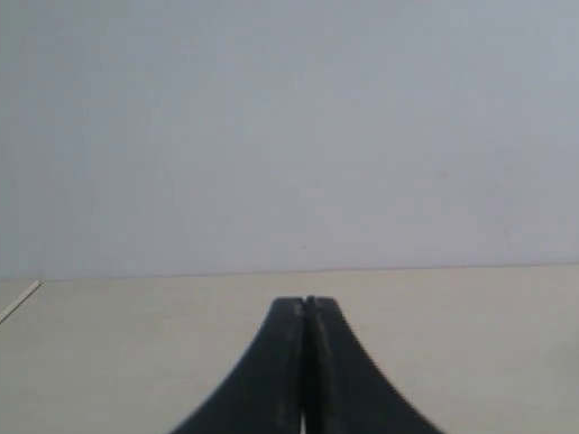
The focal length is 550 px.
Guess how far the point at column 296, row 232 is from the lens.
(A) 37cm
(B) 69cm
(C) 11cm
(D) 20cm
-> B
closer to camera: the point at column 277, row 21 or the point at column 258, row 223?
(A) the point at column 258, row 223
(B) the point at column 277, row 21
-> B
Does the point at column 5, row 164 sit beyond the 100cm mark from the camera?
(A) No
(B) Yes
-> A
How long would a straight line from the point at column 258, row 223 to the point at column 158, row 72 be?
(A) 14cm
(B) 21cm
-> B
